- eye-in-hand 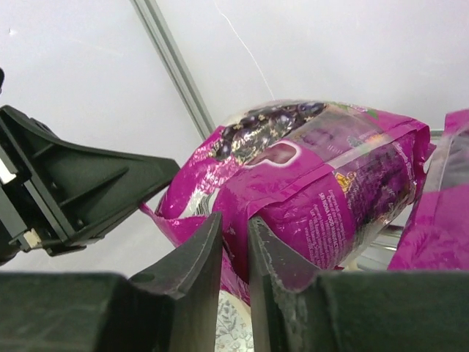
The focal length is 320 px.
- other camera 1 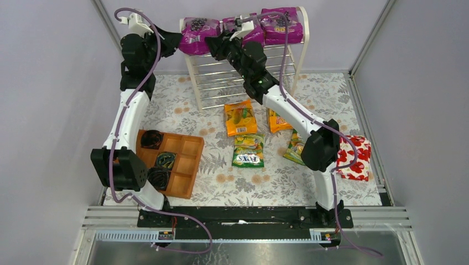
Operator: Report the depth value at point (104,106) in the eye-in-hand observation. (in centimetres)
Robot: 56.3
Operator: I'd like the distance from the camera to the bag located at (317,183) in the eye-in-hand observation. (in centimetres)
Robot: 14.4
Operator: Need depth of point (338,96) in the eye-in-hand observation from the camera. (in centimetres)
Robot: 42.4
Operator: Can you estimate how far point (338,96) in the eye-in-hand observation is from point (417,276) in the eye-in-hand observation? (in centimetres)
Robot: 42.5
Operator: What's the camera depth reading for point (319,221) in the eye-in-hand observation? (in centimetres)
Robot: 14.1
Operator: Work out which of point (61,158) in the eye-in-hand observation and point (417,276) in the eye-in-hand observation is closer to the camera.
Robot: point (417,276) in the eye-in-hand observation
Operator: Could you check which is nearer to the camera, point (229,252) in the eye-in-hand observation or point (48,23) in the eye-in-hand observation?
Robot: point (229,252) in the eye-in-hand observation
